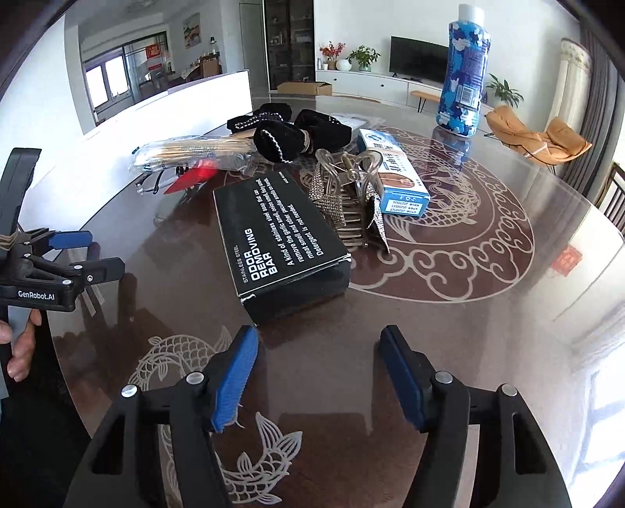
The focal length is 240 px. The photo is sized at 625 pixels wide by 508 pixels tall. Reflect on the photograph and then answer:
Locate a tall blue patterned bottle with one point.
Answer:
(465, 78)

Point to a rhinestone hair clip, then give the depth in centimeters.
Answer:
[348, 199], 17.4 centimeters

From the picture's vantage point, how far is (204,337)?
4.97 inches

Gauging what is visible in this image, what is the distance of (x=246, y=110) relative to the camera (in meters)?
0.395

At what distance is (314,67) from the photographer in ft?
7.679

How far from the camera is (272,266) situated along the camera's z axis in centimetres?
11.5

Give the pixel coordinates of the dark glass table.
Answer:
(449, 352)

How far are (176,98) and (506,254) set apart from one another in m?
0.462

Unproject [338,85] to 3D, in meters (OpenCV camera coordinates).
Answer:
(0.267, -2.288, 2.358)

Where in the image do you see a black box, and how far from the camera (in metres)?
[274,238], 0.126 metres

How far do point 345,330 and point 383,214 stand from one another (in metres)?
0.108

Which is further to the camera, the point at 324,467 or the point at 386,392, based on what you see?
the point at 386,392

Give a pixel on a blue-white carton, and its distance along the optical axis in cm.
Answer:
[395, 176], 18.6 cm

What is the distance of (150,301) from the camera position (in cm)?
14.1

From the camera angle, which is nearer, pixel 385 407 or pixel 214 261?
pixel 385 407

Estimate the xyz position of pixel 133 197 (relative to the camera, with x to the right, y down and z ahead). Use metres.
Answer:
(-0.241, -0.092, 0.235)

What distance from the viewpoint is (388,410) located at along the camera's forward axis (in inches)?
3.95

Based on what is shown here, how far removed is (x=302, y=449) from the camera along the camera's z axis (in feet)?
0.293

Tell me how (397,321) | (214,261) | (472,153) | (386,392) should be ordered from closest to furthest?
(386,392)
(397,321)
(214,261)
(472,153)

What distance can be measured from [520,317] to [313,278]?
0.154 meters

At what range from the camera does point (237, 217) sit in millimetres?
139
